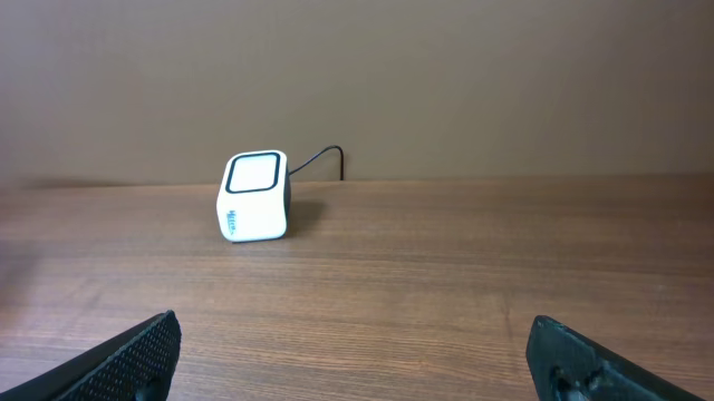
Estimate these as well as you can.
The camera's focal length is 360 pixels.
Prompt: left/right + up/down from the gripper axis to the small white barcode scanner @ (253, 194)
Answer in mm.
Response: 133 millimetres to the left and 119 millimetres down

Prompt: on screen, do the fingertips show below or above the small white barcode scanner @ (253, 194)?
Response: below

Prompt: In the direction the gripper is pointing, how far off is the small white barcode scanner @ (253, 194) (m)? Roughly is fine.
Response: 0.36 metres

